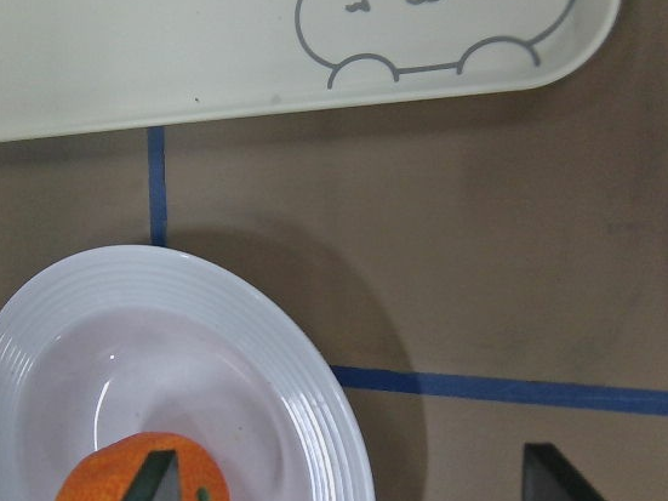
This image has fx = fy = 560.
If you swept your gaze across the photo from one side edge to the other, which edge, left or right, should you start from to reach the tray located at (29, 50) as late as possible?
right

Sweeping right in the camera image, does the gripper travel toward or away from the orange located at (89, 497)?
away from

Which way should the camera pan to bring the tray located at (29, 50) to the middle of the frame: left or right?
left

